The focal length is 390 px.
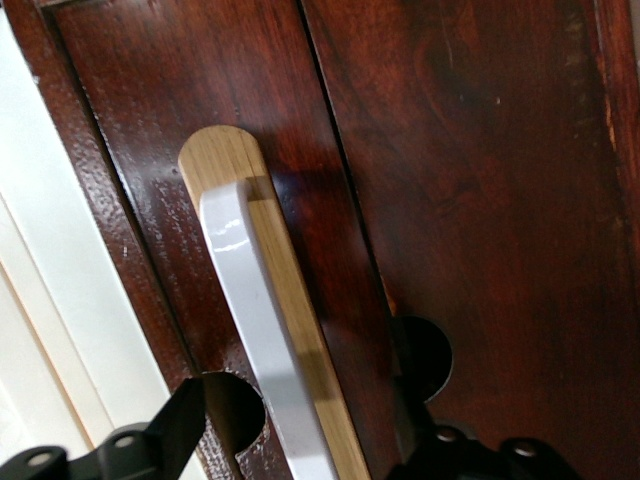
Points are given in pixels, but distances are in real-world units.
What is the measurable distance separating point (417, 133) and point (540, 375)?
0.114 meters

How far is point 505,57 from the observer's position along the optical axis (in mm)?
136

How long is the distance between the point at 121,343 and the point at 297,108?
0.378 ft

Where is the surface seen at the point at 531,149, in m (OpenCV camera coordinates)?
(0.078, -0.036, 0.143)

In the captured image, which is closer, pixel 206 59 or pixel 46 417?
pixel 206 59

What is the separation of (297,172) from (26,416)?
152mm

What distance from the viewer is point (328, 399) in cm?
15.5

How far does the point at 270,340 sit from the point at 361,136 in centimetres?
7.8

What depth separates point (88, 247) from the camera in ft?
0.481

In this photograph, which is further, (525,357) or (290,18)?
(525,357)

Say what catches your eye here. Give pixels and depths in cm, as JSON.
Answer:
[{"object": "pale wood strip", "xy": [300, 330], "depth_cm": 14.8}, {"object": "white bar handle", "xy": [262, 340], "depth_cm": 12.1}]

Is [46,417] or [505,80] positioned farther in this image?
[46,417]

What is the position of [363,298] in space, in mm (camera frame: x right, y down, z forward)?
(16, 21, 153)

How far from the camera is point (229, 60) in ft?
0.439

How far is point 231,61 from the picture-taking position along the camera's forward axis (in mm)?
134

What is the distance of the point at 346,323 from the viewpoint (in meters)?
0.155

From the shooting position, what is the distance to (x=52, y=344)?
155mm

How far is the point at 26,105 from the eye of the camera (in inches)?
5.30
